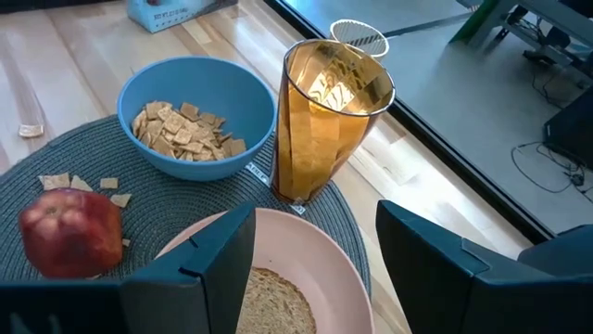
> Say whether the small blue bowl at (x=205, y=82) is less than 10 cm from the pincer tips.
no
> How far are the tips of the gripper jaws from the red apple at (x=70, y=222) in centimeters? Just the number.
19.0
> Given the gripper's current pointing direction, how far ahead of the fingertips is the amber tumbler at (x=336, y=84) in centimeters? Just the number.
18.2
> How far is the pink plate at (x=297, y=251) from my fingertips in centimeters? Just the number.
20.3
> Give the lateral move that would center the gripper on the amber tumbler. Answer in centimeters.
right: 2.6
> Please tell me how far I should go up or down in the gripper's own frame to center on the amber tumbler. Answer in centimeters.
up: 2.9
